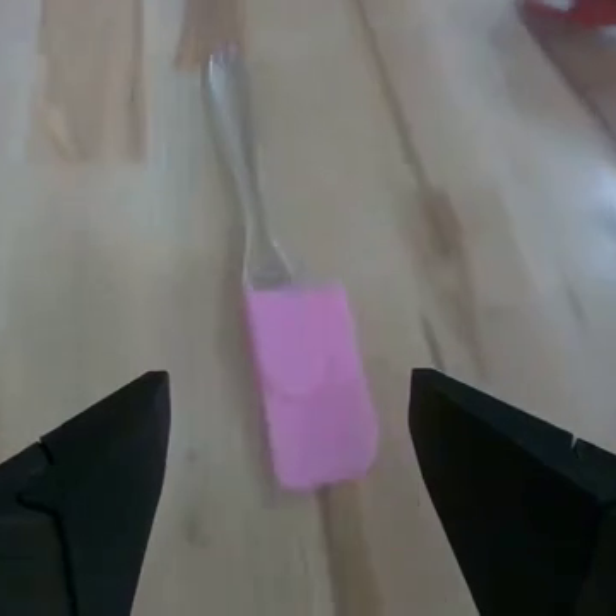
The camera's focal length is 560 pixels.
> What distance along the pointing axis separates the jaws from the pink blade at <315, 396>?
0.048 m from the fingertips.
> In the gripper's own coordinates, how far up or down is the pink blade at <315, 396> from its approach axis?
The gripper should go 0.027 m down.
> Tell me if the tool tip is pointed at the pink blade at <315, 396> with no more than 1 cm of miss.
No.
